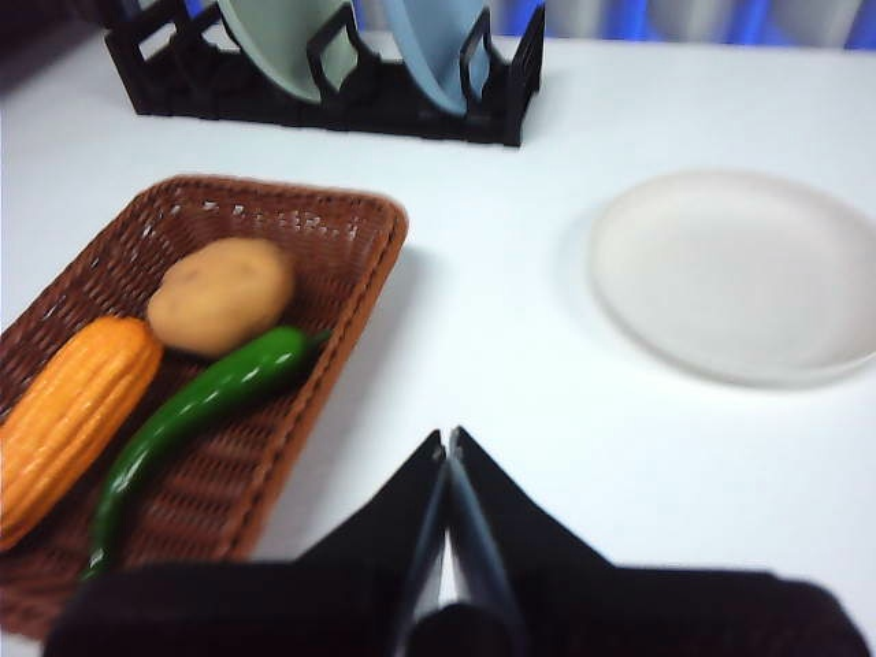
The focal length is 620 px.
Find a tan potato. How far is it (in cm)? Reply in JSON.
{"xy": [222, 293], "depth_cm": 34.6}
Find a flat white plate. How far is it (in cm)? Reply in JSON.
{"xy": [732, 274], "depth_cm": 43.1}
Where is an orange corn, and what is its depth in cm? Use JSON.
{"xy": [69, 418], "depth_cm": 30.7}
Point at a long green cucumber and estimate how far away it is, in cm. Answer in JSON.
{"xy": [193, 412], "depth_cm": 32.8}
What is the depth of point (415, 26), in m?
0.518
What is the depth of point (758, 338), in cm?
39.2
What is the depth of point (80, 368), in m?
0.321
